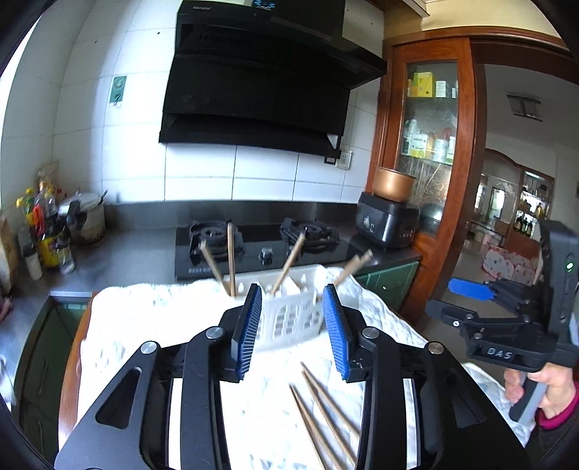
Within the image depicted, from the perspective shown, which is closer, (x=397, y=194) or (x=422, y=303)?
(x=397, y=194)

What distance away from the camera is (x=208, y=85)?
0.718 m

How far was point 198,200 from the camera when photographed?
95.7 cm

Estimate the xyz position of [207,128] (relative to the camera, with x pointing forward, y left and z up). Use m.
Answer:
(0.821, 0.357, 0.444)

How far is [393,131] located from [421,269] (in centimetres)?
83.6

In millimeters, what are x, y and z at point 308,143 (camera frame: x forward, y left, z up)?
(1043, -82, 449)

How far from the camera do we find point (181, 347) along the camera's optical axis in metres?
0.071

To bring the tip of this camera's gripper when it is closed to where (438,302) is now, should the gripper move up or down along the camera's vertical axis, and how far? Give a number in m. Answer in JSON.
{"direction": "down", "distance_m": 0.029}

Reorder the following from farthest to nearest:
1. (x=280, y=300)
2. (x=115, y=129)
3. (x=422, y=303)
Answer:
(x=422, y=303)
(x=115, y=129)
(x=280, y=300)

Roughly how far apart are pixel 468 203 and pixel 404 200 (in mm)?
373

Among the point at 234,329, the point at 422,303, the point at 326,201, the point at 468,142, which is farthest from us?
the point at 326,201

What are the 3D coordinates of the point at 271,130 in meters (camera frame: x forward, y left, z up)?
(0.949, 0.094, 0.476)

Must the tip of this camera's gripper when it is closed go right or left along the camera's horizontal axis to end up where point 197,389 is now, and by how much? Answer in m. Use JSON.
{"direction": "left", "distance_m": 0.028}

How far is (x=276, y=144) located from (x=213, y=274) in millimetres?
660

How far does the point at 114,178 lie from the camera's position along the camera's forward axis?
745 millimetres

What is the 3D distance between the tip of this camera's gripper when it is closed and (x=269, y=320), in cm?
23.8

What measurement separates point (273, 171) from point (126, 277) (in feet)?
2.710

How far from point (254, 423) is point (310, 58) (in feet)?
3.736

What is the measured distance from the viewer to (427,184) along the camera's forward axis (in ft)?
3.483

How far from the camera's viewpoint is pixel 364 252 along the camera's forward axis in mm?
959

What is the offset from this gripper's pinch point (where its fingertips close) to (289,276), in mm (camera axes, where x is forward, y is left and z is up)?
(275, 4, -44)

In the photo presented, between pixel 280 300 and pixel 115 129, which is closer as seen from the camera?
pixel 280 300

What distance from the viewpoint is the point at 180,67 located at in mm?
627

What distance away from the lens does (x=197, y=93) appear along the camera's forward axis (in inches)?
28.05

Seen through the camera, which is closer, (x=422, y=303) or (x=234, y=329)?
(x=234, y=329)

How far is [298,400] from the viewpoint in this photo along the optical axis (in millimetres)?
280

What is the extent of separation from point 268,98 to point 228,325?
0.996 meters
